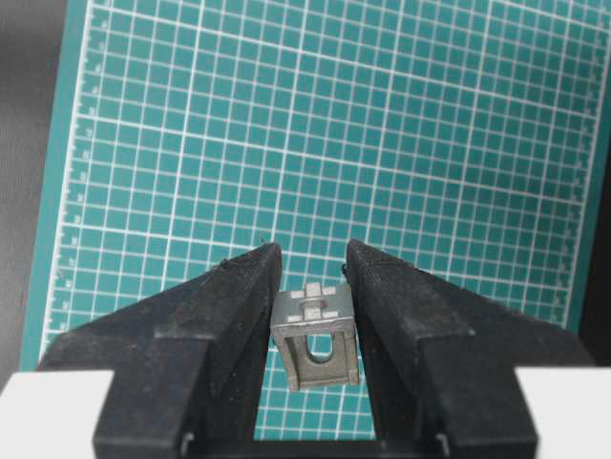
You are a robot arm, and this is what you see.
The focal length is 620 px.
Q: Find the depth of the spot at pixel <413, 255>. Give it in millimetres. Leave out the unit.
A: 331
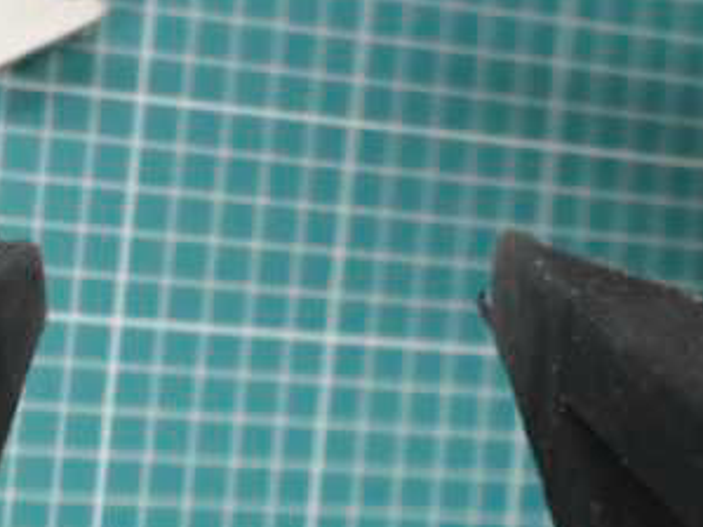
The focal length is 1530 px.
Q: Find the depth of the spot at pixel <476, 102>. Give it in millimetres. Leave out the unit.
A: 359
